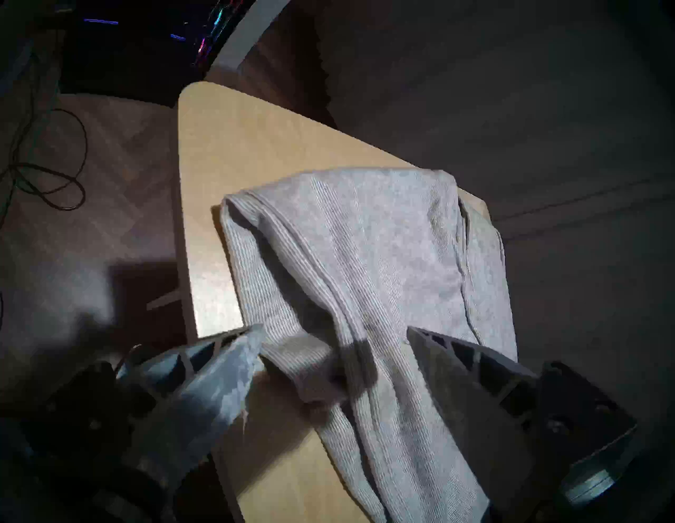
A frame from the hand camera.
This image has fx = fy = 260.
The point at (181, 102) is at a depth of 11.0 cm.
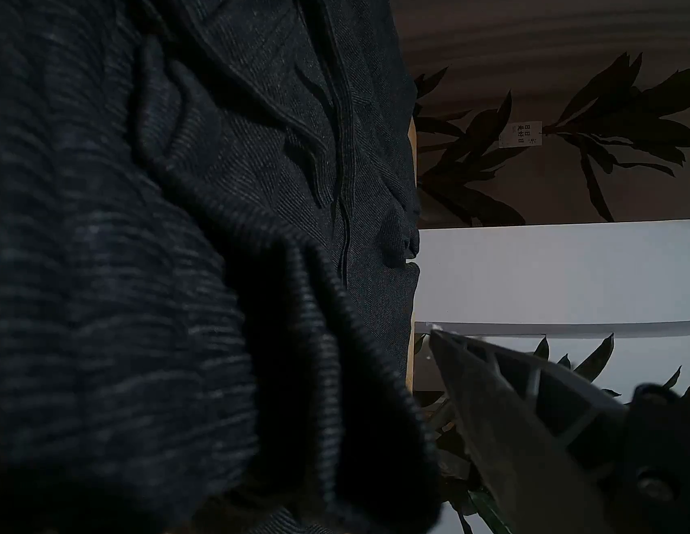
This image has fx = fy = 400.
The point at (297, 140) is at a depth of 15.7 cm.
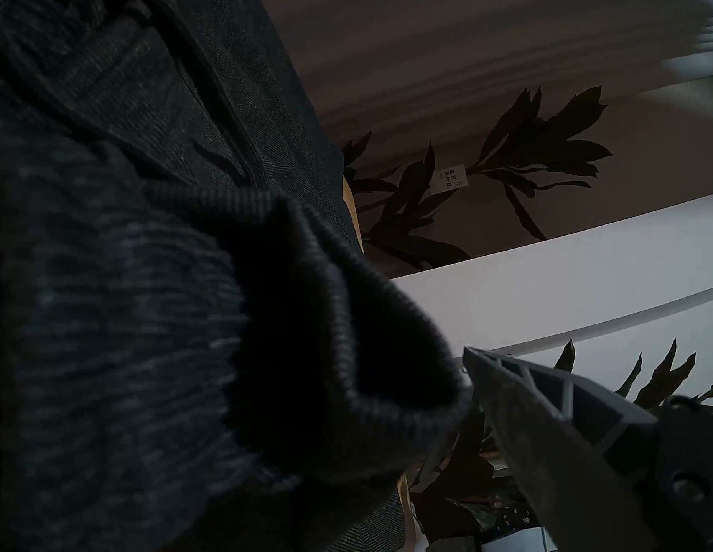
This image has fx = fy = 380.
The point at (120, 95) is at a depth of 9.0 cm.
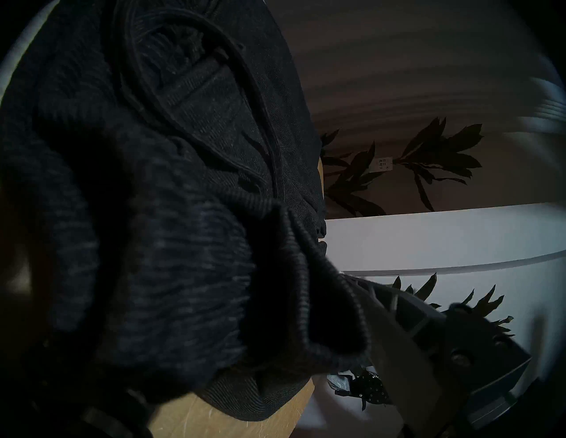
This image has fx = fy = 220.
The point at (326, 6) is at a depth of 61.7 cm.
